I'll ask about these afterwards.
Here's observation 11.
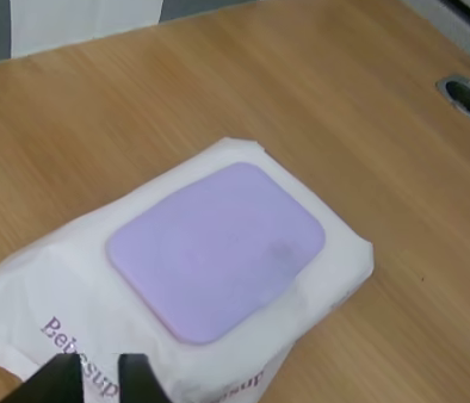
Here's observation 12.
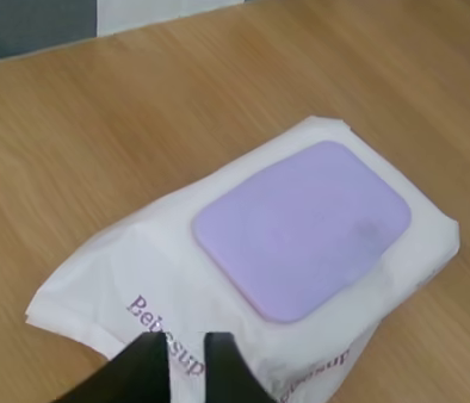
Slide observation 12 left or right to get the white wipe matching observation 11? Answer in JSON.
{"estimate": "left"}

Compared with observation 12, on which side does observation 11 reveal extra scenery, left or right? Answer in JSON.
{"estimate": "right"}

